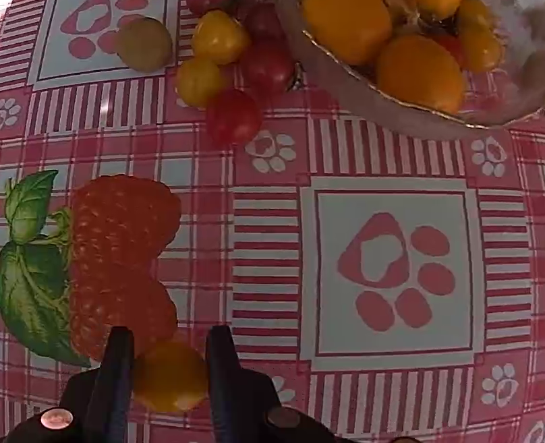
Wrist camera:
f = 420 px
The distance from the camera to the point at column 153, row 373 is 10.6 cm.
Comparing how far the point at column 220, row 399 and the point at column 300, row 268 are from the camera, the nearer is the point at column 220, row 399.
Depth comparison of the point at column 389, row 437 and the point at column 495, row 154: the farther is the point at column 495, row 154.
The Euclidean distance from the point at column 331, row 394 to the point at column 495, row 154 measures 12.2 cm.
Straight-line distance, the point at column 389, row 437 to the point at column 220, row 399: 9.1 cm.
